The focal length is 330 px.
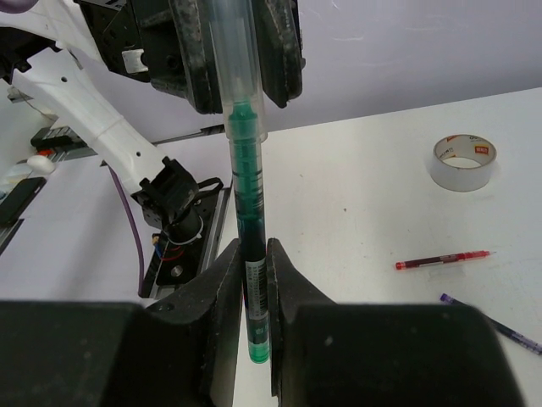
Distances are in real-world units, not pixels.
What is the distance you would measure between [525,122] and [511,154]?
0.295ft

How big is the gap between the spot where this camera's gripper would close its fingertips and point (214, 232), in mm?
423

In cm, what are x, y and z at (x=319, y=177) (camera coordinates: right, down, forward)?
(8.7, -5.5, 59.9)

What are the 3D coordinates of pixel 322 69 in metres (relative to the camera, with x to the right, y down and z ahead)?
(0.103, -0.281, 0.668)

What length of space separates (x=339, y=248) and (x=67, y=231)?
0.556 metres

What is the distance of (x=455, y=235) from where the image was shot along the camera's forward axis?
0.455 m

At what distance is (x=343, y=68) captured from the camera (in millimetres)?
663

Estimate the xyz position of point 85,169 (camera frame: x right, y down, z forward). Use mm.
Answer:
(-473, -99, 837)

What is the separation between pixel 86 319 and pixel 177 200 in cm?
45.8

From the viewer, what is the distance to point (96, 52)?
27.1 centimetres

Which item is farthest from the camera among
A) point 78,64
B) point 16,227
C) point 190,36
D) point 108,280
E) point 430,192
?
point 16,227

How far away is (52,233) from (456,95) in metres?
0.889

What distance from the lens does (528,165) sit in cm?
50.0

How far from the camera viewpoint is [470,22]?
0.582m

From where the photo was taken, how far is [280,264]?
10.9 centimetres

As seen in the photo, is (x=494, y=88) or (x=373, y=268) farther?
(x=494, y=88)

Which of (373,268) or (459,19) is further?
(459,19)

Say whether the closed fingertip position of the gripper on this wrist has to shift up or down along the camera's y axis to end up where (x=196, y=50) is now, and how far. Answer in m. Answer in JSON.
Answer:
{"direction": "up", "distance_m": 0.055}

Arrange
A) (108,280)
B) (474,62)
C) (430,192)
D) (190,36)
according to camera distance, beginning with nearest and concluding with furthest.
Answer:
(190,36) → (430,192) → (108,280) → (474,62)

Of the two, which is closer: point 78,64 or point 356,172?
point 78,64

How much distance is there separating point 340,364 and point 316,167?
1.970 feet

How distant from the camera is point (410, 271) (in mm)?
436

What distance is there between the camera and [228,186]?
640 mm

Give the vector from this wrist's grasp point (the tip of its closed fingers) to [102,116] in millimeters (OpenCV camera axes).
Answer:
(-207, -133, 269)

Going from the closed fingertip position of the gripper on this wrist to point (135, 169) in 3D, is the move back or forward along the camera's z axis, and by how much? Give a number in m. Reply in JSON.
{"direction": "forward", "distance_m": 0.290}

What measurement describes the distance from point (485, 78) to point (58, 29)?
2.352 feet

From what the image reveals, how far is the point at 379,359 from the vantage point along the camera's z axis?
0.031 meters
